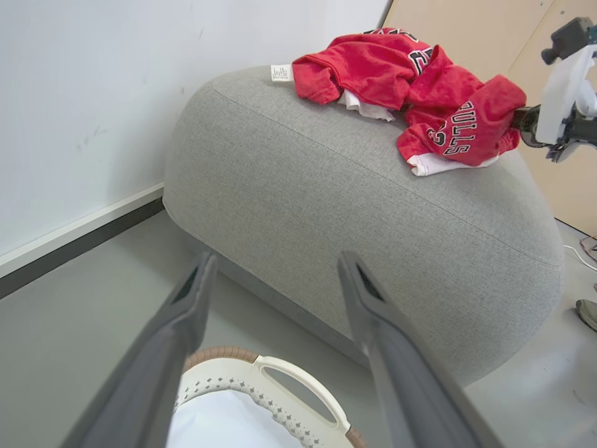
Operator: How far is the spot at pixel column 307, row 423 from me, looking through this camera, in centimeters? Reply in plain English.
Robot: Maybe 31.9 centimeters.
Operator: Straight-line distance, the spot at pixel column 531, row 350 to the spot at pixel column 138, row 210, in centimeters? Reply in plain English.
Robot: About 95.3 centimeters, straight-line.
Operator: Guess how far the spot at pixel column 138, row 210 is from the lens. I need it in centimeters. Reply in plain English.
Robot: That's 59.1 centimeters.
Operator: Which has the lower depth value, the spot at pixel column 531, row 350 or the spot at pixel column 186, row 63? Reply in plain English.
Robot: The spot at pixel column 186, row 63 sits closer.
Operator: From where this photo was taken, how far away is the spot at pixel column 58, row 87, in centimeters? Reply in plain English.
Robot: About 34.8 centimeters from the camera.
Operator: the spot at pixel column 161, row 239 or the spot at pixel column 423, row 250 nearer to camera
Reply in plain English.
Robot: The spot at pixel column 423, row 250.
